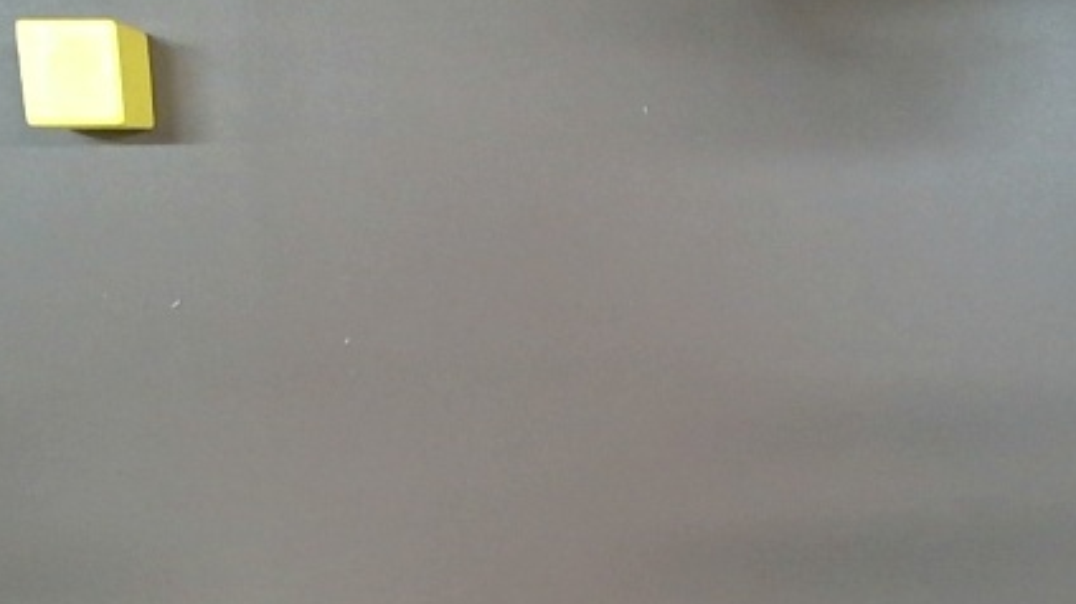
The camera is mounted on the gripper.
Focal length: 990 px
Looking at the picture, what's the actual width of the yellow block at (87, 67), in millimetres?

About 59 millimetres.

